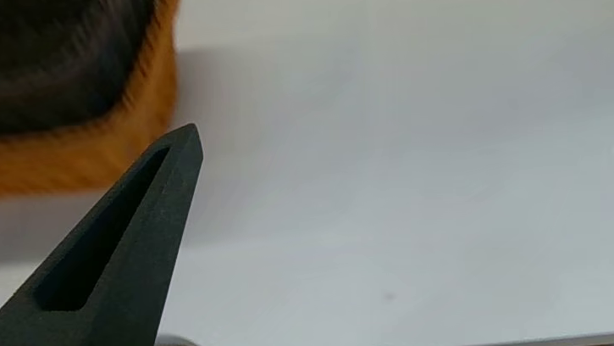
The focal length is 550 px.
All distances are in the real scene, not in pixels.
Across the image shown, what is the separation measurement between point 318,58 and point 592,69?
194 mm

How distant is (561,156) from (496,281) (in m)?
0.095

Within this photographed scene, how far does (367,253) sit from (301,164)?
0.255 feet

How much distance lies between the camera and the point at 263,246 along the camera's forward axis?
0.328 m

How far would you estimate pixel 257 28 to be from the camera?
17.51 inches

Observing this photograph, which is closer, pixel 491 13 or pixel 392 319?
pixel 392 319

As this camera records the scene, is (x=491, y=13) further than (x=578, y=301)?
Yes

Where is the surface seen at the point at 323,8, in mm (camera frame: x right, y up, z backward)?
(13, 135, -449)

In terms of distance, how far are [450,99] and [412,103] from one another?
2.6 cm

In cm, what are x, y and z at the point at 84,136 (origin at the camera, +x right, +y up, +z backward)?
(-13.2, 2.2, -32.2)

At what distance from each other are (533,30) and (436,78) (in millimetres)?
86

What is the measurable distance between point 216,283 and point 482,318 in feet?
0.489

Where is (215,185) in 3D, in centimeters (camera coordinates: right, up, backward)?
(-5.9, -0.8, -35.8)

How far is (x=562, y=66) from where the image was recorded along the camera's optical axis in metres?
0.371

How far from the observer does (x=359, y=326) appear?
11.37 inches

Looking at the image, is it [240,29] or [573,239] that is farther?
[240,29]

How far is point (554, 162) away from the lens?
32.8 centimetres

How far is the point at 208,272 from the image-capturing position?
32.3cm

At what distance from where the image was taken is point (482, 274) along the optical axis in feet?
0.962

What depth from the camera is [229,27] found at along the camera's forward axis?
0.452 m

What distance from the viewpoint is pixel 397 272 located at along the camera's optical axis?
303 millimetres
